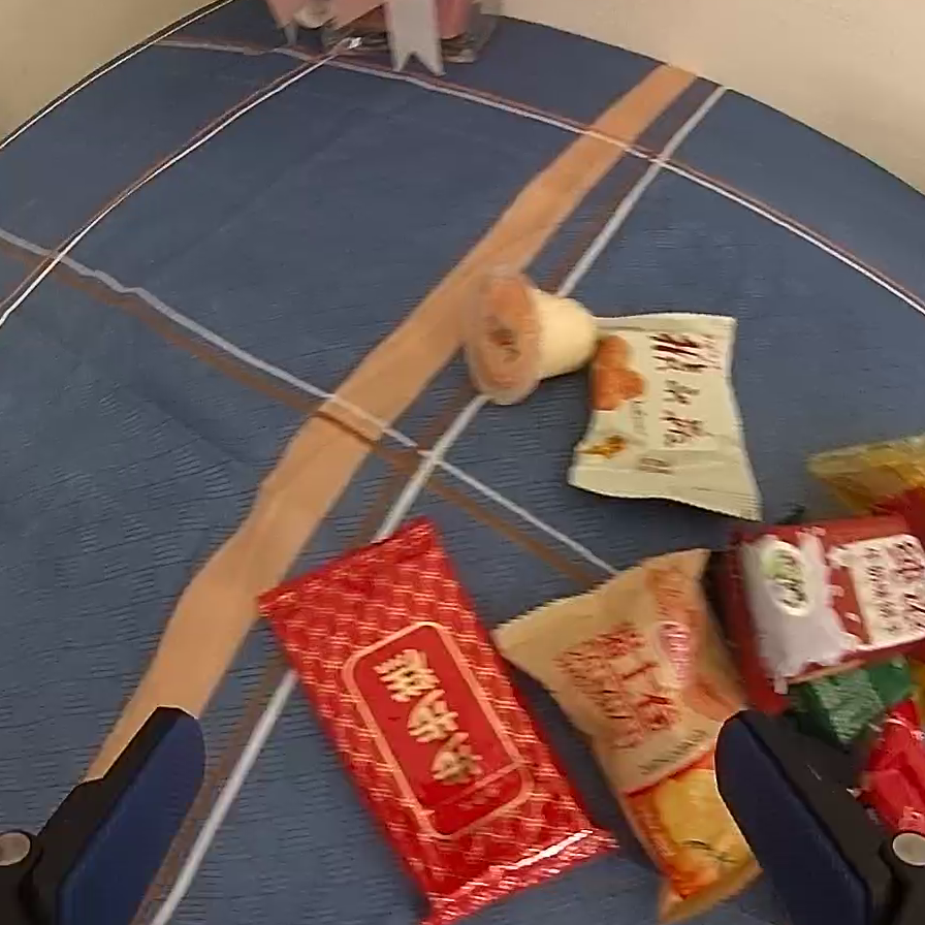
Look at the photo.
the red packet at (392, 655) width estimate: 5 cm
